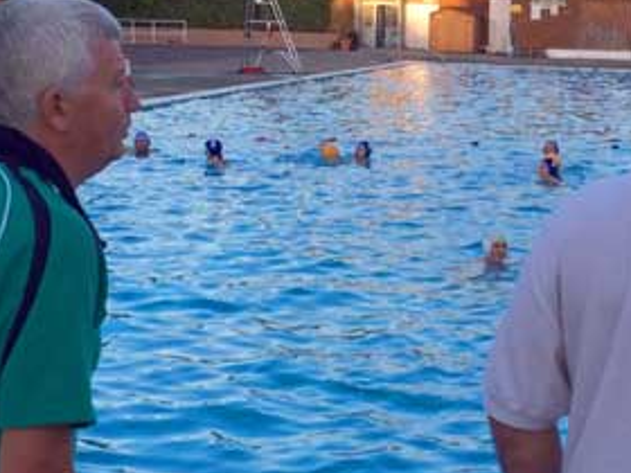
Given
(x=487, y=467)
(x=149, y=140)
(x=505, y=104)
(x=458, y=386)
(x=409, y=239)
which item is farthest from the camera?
(x=505, y=104)

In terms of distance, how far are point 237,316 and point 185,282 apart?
1.36 m

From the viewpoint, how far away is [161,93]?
2831cm

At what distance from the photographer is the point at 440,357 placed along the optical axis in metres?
9.32

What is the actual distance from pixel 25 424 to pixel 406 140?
20392mm

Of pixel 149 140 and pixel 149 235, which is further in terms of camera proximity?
pixel 149 140

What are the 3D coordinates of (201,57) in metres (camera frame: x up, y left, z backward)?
(5.94, 3.75, -45.53)

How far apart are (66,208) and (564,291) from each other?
0.89m

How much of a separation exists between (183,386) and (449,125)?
1732 centimetres

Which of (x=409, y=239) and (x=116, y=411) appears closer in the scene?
(x=116, y=411)

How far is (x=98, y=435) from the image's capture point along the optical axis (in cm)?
757

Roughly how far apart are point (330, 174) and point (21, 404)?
16170 millimetres

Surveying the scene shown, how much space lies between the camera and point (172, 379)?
8716 millimetres

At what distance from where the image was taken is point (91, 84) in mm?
2490

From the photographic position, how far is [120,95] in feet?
8.46

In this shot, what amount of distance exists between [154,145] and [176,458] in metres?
14.2

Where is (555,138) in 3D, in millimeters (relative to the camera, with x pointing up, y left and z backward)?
(1697, -4147, -23275)

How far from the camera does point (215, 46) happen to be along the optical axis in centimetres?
5444

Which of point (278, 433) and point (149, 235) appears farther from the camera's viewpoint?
point (149, 235)

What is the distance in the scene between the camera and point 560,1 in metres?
56.6

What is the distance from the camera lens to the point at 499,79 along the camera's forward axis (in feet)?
130

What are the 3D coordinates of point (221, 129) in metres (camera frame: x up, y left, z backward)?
(1.84, 1.60, -23.59)

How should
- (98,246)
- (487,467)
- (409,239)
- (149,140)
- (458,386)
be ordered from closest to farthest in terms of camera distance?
(98,246)
(487,467)
(458,386)
(409,239)
(149,140)
